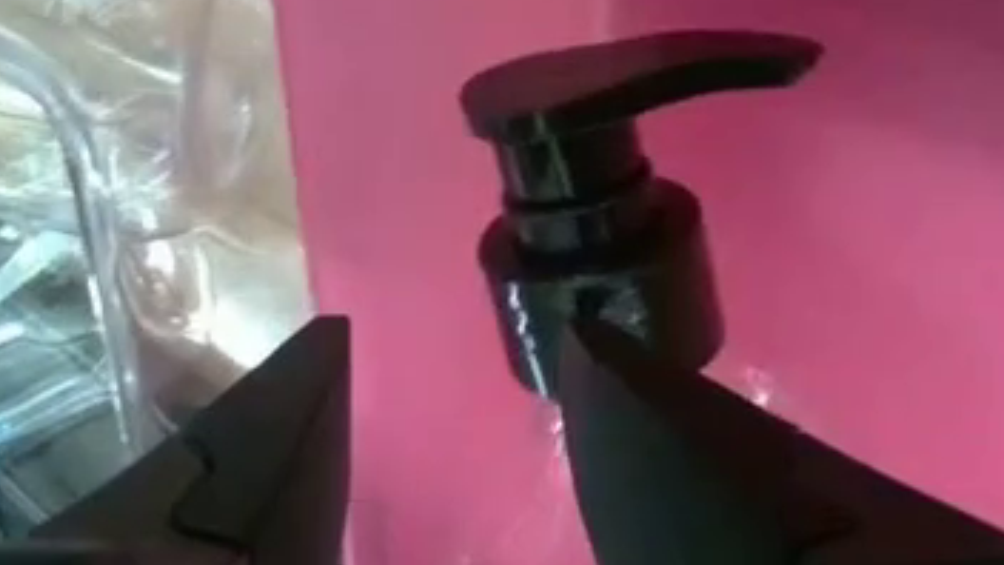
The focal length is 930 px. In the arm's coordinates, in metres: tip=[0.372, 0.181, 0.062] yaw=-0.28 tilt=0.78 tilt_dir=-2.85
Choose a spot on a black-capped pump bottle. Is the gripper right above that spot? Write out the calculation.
Black-capped pump bottle: pixel (617, 224)
Spot straight below the gripper: (680, 134)
Error right in the image ≈ 0.008 m, ignoring height (the point only appears left of the landing spot because of the viewpoint)
Error up in the image ≈ 0.016 m, ignoring height (the point only appears below the landing spot because of the viewpoint)
Image right, in the arm's axes = (cos(yaw), sin(yaw)) = (cos(-0.28), sin(-0.28)) = (0.961, -0.276)
Image up, in the arm's axes = (-sin(yaw), cos(yaw)) = (0.276, 0.961)
Move = error right * image right + error up * image up = 0.008 * (0.961, -0.276) + 0.016 * (0.276, 0.961) = (0.012, 0.013) m
New position = tip + move = (0.372, 0.181) + (0.012, 0.013) = (0.384, 0.194) m
Length of the move = sqrt(0.012^2 + 0.013^2) = 0.018 m
Lined up (within 0.02 m)? 0.018 < 0.02, so yes
